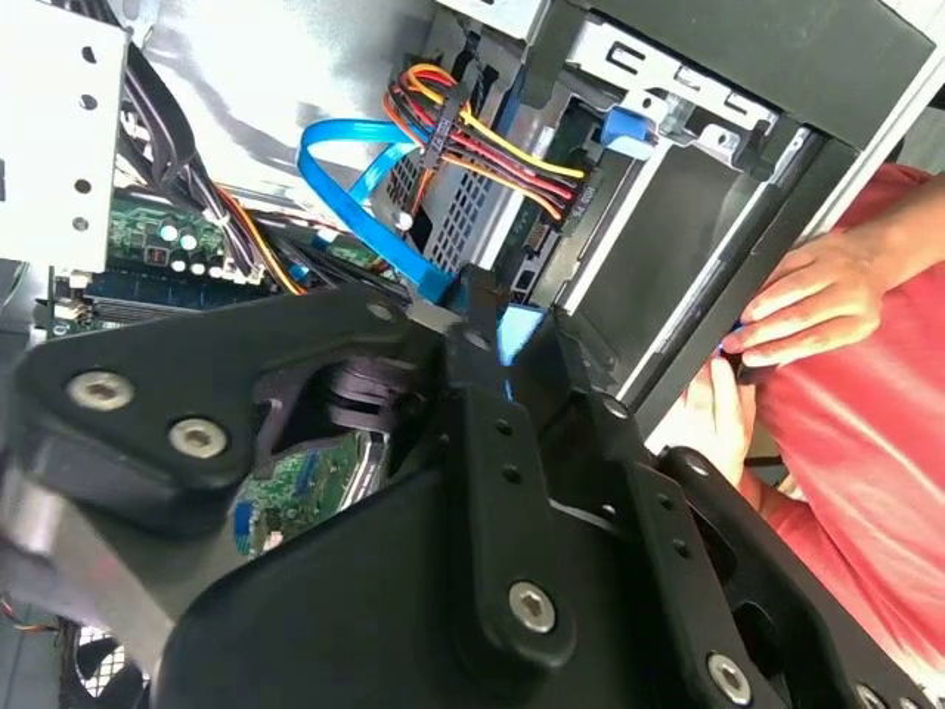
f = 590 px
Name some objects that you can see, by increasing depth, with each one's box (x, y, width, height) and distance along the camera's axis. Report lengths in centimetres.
multicolored power cable: [384, 64, 201, 155], 17.8 cm
green motherboard: [108, 195, 116, 72], 28.7 cm
green motherboard: [235, 434, 125, 121], 42.0 cm

